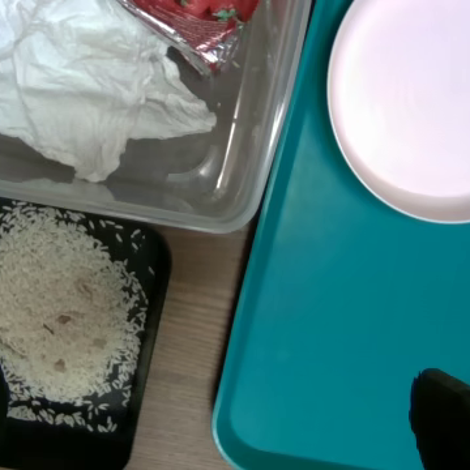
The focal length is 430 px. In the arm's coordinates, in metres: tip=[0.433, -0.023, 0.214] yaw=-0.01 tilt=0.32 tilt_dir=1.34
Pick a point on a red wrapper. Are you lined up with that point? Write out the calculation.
Red wrapper: pixel (200, 24)
Spot straight below the gripper: (188, 240)
Error right in the image ≈ 0.006 m
Error up in the image ≈ 0.138 m
Image right, in the arm's axes = (cos(yaw), sin(yaw)) = (cos(-0.01), sin(-0.01)) = (1.000, -0.010)
Image up, in the arm's axes = (-sin(yaw), cos(yaw)) = (0.010, 1.000)
Move = error right * image right + error up * image up = 0.006 * (1.000, -0.010) + 0.138 * (0.010, 1.000) = (0.007, 0.138) m
New position = tip + move = (0.433, -0.023) + (0.007, 0.138) = (0.440, 0.115) m
Length of the move = sqrt(0.007^2 + 0.138^2) = 0.138 m
Lined up (within 0.02 m)? 0.138 >= 0.02, so no
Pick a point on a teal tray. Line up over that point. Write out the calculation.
Teal tray: pixel (374, 285)
Spot straight below the gripper: (188, 240)
Error right in the image ≈ 0.141 m
Error up in the image ≈ -0.034 m
Image right, in the arm's axes = (cos(yaw), sin(yaw)) = (cos(-0.01), sin(-0.01)) = (1.000, -0.010)
Image up, in the arm's axes = (-sin(yaw), cos(yaw)) = (0.010, 1.000)
Move = error right * image right + error up * image up = 0.141 * (1.000, -0.010) + (-0.034) * (0.010, 1.000) = (0.141, -0.035) m
New position = tip + move = (0.433, -0.023) + (0.141, -0.035) = (0.574, -0.058) m
Length of the move = sqrt(0.141^2 + (-0.035)^2) = 0.145 m
Lined up already (within 0.02 m)? 0.145 >= 0.02, so no
